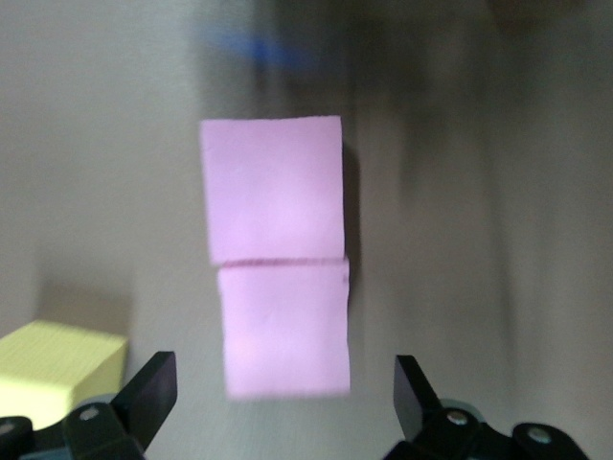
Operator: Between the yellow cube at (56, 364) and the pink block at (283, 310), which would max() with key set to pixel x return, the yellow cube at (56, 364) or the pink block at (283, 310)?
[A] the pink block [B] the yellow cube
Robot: [A] the pink block
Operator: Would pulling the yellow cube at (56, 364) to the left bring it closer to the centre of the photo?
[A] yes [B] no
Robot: [B] no
